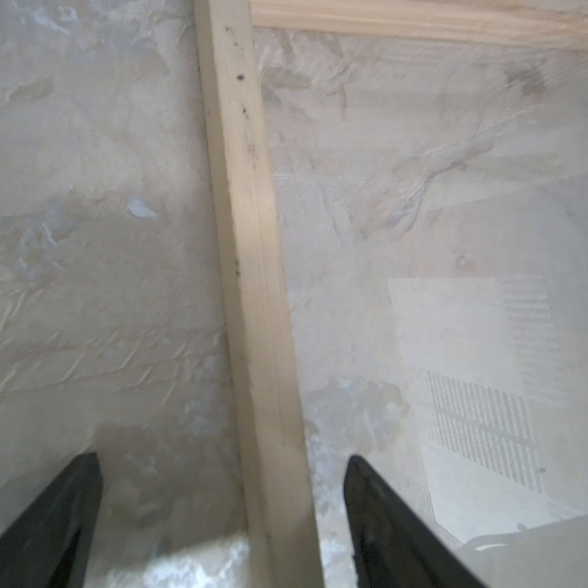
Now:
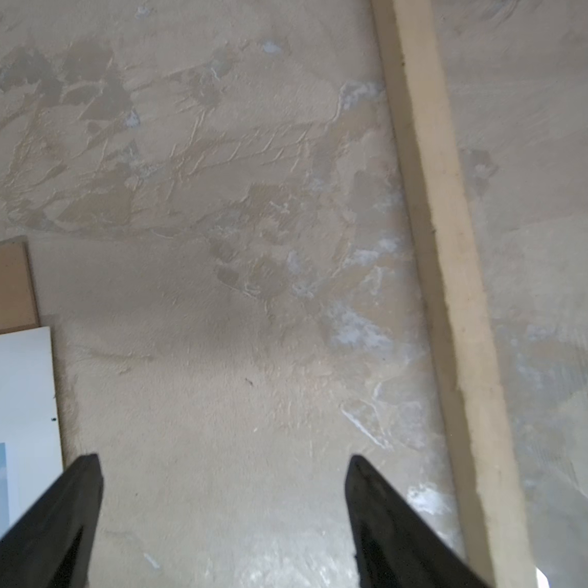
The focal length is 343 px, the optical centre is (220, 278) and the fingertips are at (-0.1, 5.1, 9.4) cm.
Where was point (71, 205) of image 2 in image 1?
out of view
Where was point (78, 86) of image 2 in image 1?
out of view
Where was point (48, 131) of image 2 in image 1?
out of view
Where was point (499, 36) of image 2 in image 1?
[403, 248]
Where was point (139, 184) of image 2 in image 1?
out of view
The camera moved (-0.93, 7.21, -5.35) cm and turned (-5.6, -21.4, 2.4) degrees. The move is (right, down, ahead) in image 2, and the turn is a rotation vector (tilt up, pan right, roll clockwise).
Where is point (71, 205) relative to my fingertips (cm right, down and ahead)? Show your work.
Same point in image 1: out of view, so can't triangulate
Estimated depth ≈ 18.0 cm
Right of the camera ≈ -7.8 cm
Down from the camera ≈ -3.6 cm
From the fingertips = (right, down, depth) − fingertips = (-7.8, -3.6, 18.0) − (-0.1, 5.1, 9.4) = (-7.7, -8.7, 8.6) cm
Between the fingers? no
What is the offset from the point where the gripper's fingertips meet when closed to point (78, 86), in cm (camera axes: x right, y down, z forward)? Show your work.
Same point in image 1: out of view, so can't triangulate
Estimated depth ≈ 18.3 cm
Right of the camera ≈ -7.5 cm
Down from the camera ≈ -9.6 cm
From the fingertips = (right, down, depth) − fingertips = (-7.5, -9.6, 18.3) − (-0.1, 5.1, 9.4) = (-7.4, -14.7, 8.9) cm
Between the fingers? no
